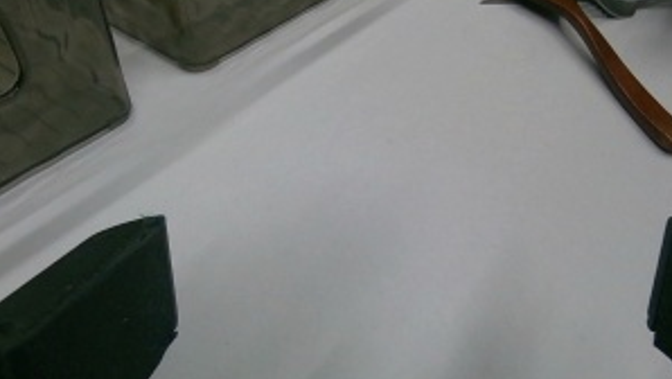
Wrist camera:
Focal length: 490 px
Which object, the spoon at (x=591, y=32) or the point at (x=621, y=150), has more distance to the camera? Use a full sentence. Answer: Between the spoon at (x=591, y=32) and the point at (x=621, y=150), the more distant from the lens is the spoon at (x=591, y=32).
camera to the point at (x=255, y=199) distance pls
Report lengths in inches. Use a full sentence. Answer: The distance from the camera to the point at (x=255, y=199) is 7.1 in.
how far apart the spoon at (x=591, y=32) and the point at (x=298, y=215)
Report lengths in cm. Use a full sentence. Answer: The straight-line distance between the spoon at (x=591, y=32) and the point at (x=298, y=215) is 19.2 cm.
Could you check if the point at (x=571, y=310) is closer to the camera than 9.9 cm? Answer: No.
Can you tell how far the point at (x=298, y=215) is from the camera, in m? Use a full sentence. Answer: The point at (x=298, y=215) appears at a camera distance of 0.176 m.
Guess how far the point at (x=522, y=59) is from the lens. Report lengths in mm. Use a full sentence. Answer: Looking through the camera, the point at (x=522, y=59) is about 254 mm away.
